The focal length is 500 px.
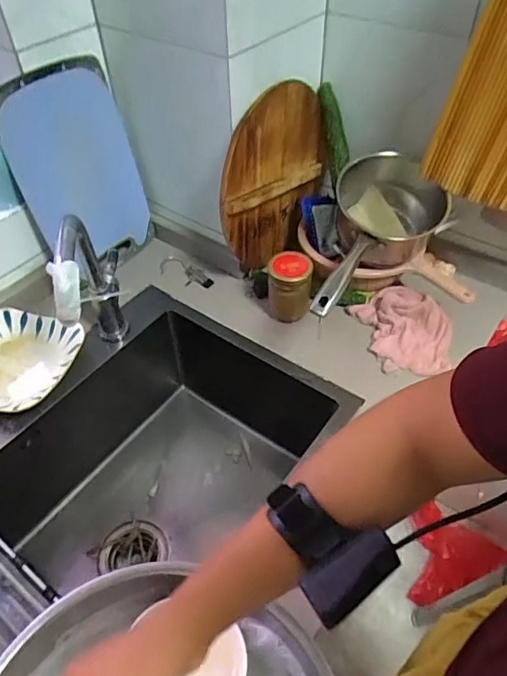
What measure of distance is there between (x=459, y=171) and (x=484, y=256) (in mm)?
203

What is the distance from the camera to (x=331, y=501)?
0.38m

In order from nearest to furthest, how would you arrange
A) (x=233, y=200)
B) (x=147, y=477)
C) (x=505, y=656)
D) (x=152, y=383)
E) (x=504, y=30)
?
(x=505, y=656) < (x=504, y=30) < (x=233, y=200) < (x=147, y=477) < (x=152, y=383)

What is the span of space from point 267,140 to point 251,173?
5.8 centimetres

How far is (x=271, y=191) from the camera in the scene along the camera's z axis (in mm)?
840

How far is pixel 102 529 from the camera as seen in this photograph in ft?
2.84

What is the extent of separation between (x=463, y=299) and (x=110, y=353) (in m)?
0.59

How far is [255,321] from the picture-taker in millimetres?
850

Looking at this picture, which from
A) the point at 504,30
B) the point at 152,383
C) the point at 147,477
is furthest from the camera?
the point at 152,383

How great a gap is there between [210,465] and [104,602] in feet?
1.50

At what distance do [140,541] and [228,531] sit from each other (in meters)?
0.15

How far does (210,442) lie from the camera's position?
95.7 centimetres

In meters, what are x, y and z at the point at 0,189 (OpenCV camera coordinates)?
(-0.398, -0.233, 0.789)

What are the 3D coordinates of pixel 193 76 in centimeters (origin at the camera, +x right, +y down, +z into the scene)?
(-8.8, -38.4, 73.5)

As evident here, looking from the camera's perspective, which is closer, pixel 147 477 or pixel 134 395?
pixel 147 477

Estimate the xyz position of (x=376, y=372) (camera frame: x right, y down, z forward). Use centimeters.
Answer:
(19.0, 5.3, 77.6)

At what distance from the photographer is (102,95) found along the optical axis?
80.4cm

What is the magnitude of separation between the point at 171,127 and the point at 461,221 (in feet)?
1.73

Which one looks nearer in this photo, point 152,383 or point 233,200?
point 233,200

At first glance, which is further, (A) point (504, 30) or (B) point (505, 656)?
(A) point (504, 30)

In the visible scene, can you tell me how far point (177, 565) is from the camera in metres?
0.50

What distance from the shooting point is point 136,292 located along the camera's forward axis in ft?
3.06

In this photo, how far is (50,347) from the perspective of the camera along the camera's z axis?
0.82 meters
